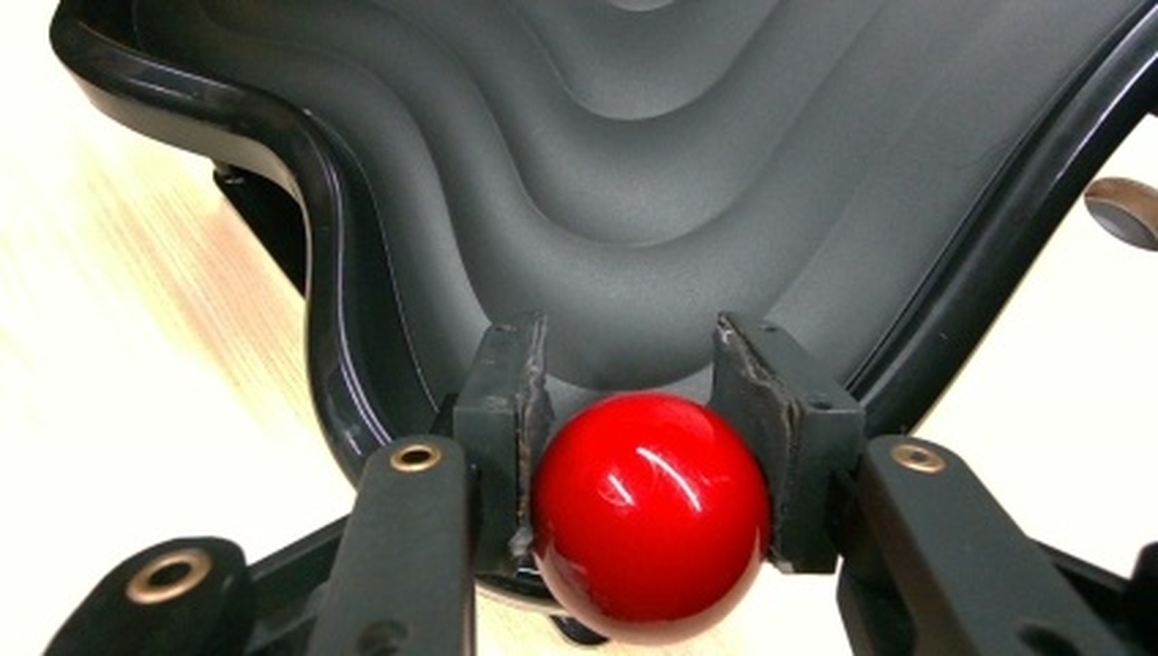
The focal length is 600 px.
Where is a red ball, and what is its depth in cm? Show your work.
Location: (648, 493)
Endpoints: (533, 519), (768, 519)
Span in pixels = 768 − 533 = 235 px
True span ≈ 3.1 cm
Distance from the camera = focal length × true span ÷ span in pixels = 600 × 3.1 ÷ 235 = 7.9 cm
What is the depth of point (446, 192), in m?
0.170
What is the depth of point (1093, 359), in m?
0.256
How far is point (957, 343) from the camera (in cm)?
12.1
